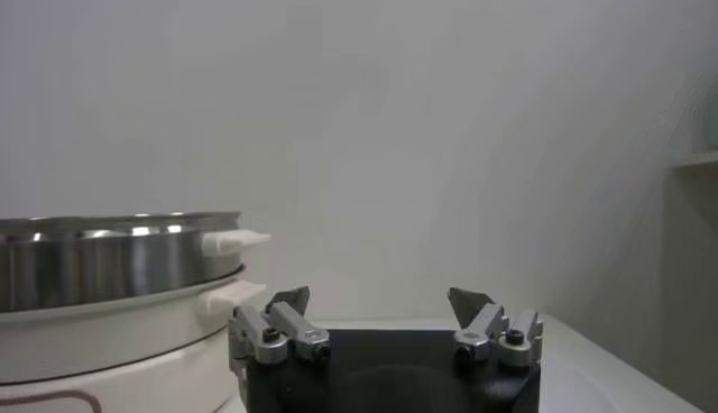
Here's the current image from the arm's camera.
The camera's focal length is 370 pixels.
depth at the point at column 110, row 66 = 0.731 m.
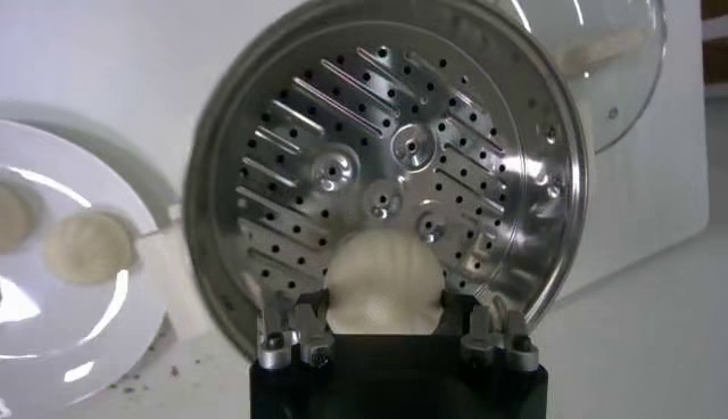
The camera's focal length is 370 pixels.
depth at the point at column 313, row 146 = 0.300 m.
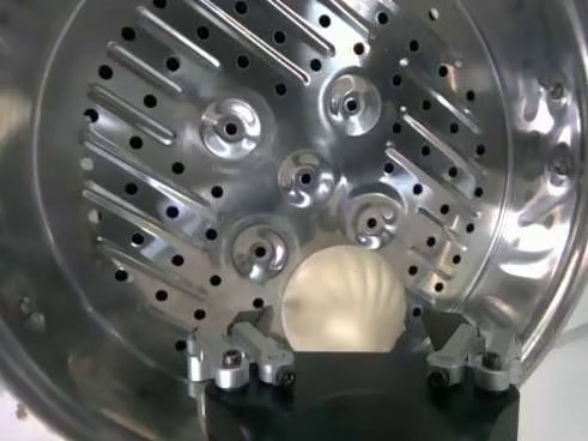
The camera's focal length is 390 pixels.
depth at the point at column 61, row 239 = 0.213 m.
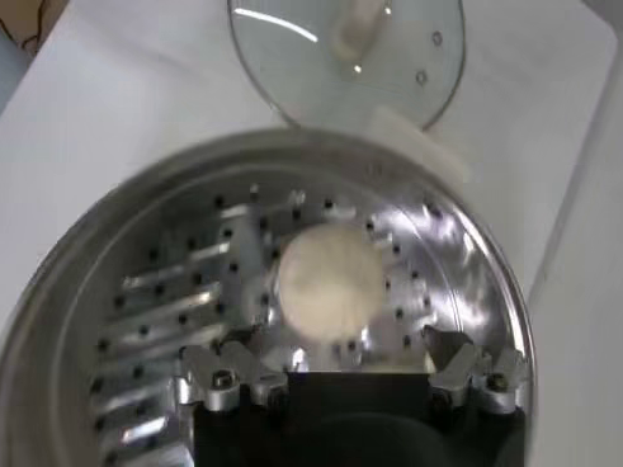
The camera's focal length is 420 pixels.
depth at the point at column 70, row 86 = 0.398 m.
